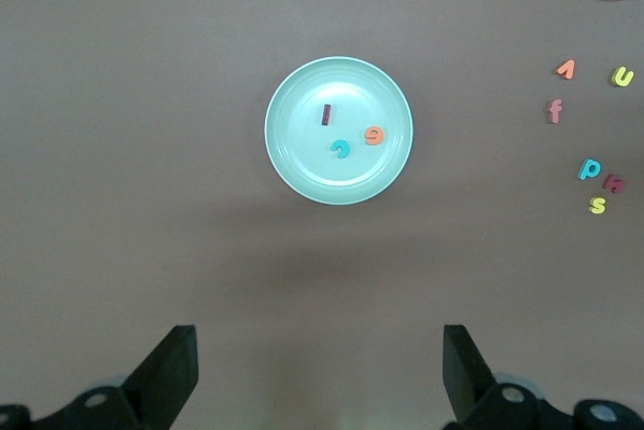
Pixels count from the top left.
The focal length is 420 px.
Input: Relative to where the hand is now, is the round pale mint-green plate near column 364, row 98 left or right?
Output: right
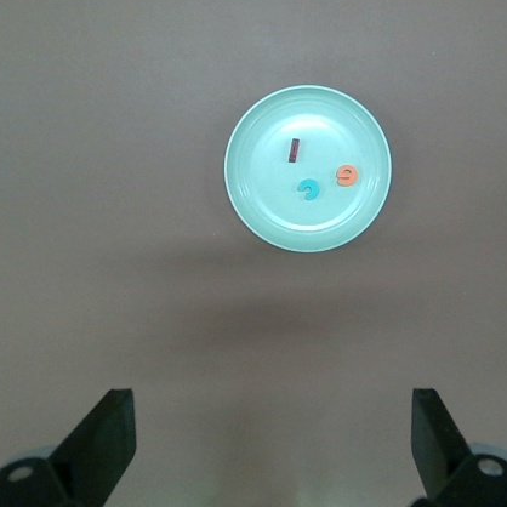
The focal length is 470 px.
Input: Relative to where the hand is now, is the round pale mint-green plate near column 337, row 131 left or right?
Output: right
